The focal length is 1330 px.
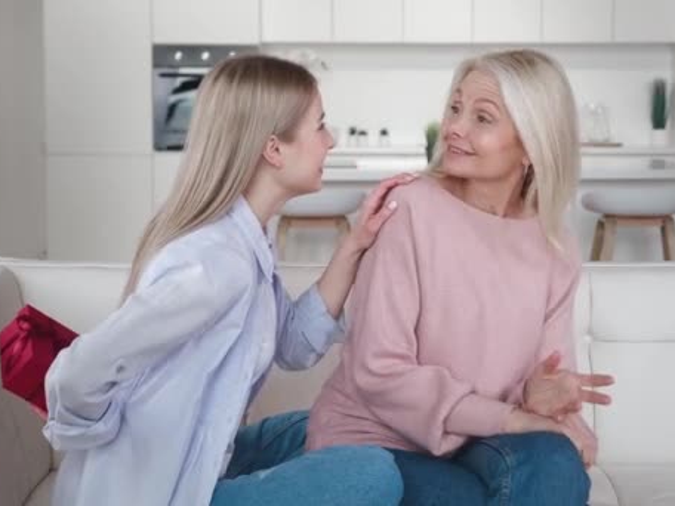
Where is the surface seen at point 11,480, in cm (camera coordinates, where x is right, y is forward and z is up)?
(-52, 212, -36)

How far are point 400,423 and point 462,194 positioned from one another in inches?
16.4

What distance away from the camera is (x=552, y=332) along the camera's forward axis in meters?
2.09

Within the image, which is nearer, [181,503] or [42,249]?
[181,503]

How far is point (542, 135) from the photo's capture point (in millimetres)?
2093

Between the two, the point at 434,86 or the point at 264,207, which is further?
the point at 434,86

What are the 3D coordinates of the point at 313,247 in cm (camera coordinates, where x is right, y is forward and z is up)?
(-12, 680, 3)

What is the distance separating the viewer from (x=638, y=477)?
243 centimetres

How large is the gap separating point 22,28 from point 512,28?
2.90 m

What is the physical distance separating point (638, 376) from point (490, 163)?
677 millimetres

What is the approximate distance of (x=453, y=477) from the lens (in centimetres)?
193

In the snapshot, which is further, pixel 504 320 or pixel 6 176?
pixel 6 176

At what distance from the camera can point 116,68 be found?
7.04 metres

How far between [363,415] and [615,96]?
5.78m

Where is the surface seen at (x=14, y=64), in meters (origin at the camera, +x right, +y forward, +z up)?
(-1.90, 7.81, 1.11)

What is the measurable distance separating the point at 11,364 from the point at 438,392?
2.06 ft

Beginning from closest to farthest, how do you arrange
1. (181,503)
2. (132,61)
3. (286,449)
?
(181,503)
(286,449)
(132,61)

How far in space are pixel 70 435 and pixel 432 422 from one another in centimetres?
56

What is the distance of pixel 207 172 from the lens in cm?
191

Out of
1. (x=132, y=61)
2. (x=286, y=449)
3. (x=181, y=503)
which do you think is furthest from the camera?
(x=132, y=61)

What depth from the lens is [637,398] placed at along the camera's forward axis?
8.39ft

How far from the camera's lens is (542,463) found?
184 centimetres

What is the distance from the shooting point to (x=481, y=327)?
2.06 m
